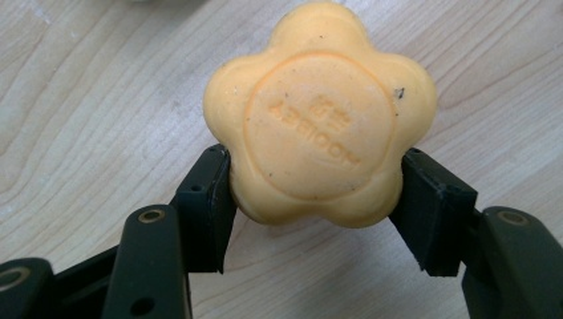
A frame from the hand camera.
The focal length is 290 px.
The z-distance from the camera to pixel x=202, y=277 is 134mm.
From where the picture was taken, the wooden table at x=85, y=100 is about 129mm away.
Looking through the camera, the orange flower-shaped soap at x=319, y=120 is about 66mm away.
Relative to the camera, pixel x=310, y=246 sits at a depth of 129mm.
